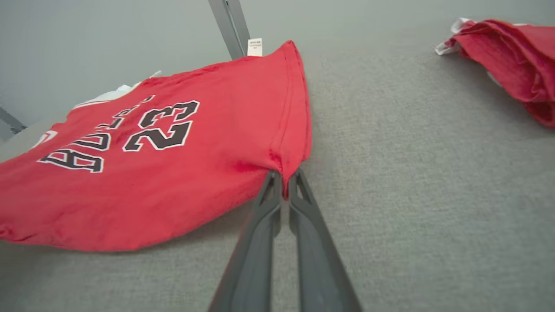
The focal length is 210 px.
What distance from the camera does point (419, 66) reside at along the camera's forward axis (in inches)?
9.51

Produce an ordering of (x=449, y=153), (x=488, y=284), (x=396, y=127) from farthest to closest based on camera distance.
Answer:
(x=396, y=127) → (x=449, y=153) → (x=488, y=284)

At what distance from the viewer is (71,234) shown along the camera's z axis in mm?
177

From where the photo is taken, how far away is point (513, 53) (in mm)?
163

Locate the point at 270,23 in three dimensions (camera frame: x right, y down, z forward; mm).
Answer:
(-16, -362, 583)

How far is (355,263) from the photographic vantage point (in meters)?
0.131

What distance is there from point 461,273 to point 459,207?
41 millimetres

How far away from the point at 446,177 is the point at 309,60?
23.3 cm

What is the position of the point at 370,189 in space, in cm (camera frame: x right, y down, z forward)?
(6.9, 2.5, 15.7)

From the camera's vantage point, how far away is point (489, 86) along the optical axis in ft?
0.649

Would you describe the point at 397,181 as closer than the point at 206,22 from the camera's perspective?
Yes

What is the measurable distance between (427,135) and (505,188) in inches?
2.42

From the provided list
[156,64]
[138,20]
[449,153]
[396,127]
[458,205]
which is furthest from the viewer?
[156,64]

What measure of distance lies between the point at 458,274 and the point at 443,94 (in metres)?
0.164

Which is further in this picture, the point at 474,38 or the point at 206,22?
the point at 206,22

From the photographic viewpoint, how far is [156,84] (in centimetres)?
36.1

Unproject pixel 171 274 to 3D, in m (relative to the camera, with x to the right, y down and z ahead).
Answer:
(-0.075, 0.085, 0.151)

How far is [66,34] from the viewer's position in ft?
1.977

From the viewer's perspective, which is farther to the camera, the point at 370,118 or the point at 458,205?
the point at 370,118

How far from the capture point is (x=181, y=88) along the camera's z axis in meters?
0.325

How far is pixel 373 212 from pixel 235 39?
62.9 cm

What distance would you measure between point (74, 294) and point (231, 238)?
0.133m

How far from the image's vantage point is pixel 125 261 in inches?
6.43
